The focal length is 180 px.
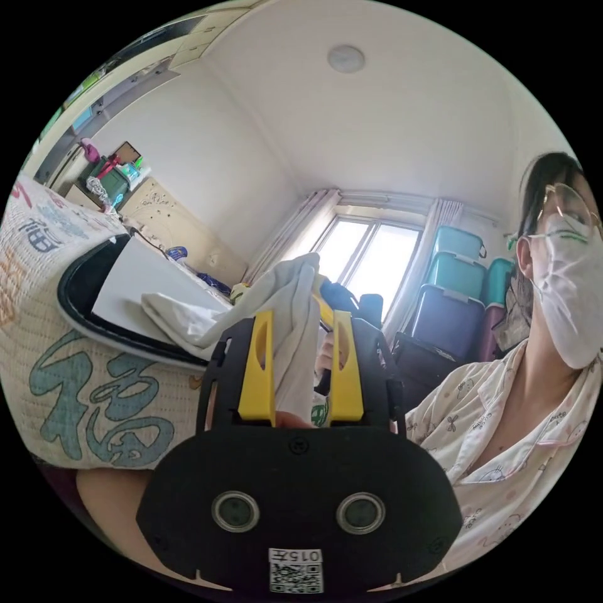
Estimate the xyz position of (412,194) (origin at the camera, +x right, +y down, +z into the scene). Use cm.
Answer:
(174.2, -182.2, 219.1)

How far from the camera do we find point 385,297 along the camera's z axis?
2.10 meters

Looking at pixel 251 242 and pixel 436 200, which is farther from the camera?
pixel 251 242

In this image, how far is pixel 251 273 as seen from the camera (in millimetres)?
2862

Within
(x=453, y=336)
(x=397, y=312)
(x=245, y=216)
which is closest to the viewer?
(x=453, y=336)

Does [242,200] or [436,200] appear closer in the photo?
[436,200]

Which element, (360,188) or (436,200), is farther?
(360,188)

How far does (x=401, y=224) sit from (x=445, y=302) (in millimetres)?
2054

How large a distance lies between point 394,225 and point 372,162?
1.08m

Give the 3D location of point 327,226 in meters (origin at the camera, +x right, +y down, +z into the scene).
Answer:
(0.413, -1.510, 3.093)

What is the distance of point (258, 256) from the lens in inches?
120.37

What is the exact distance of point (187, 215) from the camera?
2026mm

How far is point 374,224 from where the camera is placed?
2679 mm

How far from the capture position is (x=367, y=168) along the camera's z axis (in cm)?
222.3

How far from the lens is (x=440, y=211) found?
1.78 meters

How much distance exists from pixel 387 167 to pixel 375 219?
930 mm

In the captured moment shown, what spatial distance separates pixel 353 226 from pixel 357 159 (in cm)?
118.6

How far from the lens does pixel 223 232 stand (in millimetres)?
2608

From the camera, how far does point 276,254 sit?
2.77m

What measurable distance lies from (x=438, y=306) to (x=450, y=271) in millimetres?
324

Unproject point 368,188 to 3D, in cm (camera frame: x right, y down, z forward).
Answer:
(112.0, -211.6, 260.6)

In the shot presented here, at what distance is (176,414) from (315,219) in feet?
10.26

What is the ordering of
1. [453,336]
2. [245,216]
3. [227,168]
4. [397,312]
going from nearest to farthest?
[453,336] → [397,312] → [227,168] → [245,216]
